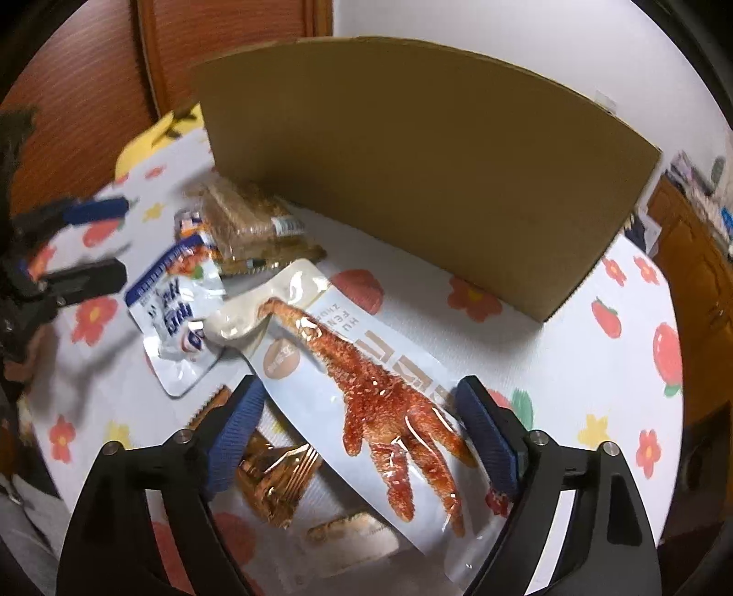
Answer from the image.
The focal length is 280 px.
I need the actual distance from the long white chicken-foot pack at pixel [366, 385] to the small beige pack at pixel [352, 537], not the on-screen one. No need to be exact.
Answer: Around 0.07 meters
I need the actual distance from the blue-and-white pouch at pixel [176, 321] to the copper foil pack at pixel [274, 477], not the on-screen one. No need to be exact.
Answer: Around 0.09 meters
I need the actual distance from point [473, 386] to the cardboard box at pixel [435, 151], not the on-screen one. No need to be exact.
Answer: Around 0.10 meters
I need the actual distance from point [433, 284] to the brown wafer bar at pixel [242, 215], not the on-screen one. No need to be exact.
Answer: Around 0.12 meters
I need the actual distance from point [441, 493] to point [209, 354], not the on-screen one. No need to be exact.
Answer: Around 0.12 meters
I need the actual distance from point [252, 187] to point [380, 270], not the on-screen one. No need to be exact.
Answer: Around 0.11 meters
